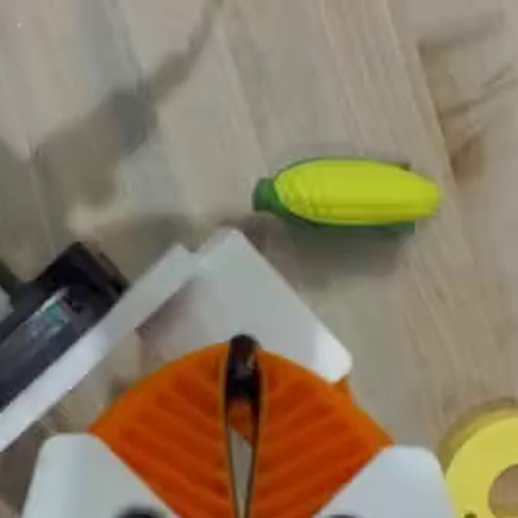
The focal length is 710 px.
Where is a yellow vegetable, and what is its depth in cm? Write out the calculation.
Location: (332, 191)
Opposite edges: (258, 186), (439, 199)
Size in the image = √((439 - 258)² + (199 - 186)²) = 181 px
Real size ≈ 8.9 cm
Depth = focal length × real size / size in the image = 710 × 8.9 / 181 = 34.9 cm
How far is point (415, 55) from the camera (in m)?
0.36
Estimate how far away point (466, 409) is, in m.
0.39
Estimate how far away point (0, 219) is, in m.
0.36
